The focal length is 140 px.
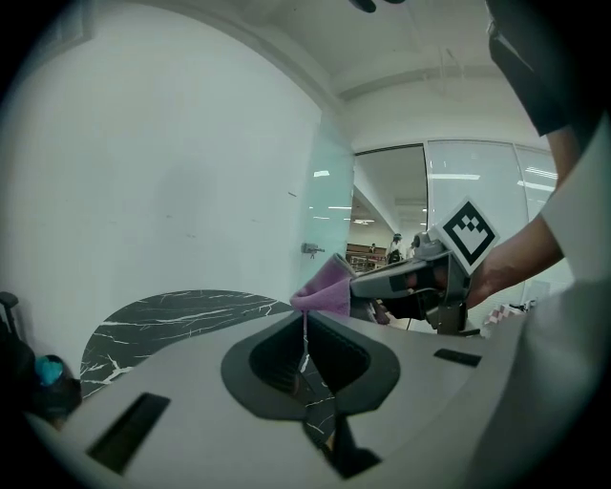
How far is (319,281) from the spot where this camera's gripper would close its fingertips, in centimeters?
11.2

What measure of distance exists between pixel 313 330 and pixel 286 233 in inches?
40.87

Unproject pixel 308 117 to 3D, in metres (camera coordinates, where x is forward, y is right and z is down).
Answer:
(1.166, 0.041, -1.231)

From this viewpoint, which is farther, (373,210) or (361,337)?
(373,210)

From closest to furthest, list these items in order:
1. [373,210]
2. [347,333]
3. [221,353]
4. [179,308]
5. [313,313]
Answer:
[221,353] → [347,333] → [313,313] → [179,308] → [373,210]

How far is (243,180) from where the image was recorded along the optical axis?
2.692 feet

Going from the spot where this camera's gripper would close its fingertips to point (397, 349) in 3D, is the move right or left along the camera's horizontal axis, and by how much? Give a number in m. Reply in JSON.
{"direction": "right", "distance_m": 0.036}

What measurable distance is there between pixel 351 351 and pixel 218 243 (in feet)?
2.797

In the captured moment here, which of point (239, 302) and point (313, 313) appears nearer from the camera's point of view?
point (313, 313)

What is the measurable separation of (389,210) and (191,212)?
4518 millimetres

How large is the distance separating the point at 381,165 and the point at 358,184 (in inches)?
23.45

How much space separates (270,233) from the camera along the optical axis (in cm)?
100.3

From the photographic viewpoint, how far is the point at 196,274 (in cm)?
65.5

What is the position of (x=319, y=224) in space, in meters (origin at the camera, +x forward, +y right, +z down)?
(1.393, 0.143, -0.168)

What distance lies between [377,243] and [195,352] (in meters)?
4.803

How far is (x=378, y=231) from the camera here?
13.985 feet

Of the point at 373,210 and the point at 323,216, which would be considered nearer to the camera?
the point at 323,216

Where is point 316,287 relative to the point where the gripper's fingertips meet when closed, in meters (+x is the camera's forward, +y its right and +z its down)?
(0.111, 0.011, 0.018)

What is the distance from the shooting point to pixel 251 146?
2.692 ft

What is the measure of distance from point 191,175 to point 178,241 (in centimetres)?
34.6

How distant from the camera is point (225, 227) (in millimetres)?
768

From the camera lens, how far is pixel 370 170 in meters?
2.614

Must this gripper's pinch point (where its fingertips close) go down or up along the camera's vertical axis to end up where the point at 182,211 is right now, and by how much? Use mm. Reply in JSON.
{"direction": "up", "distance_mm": 207}

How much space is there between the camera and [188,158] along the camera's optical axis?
566 mm

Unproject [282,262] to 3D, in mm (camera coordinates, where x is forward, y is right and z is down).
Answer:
(1096, -174, 155)

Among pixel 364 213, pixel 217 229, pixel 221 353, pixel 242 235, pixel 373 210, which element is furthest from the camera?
pixel 364 213

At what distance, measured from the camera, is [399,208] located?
374.1cm
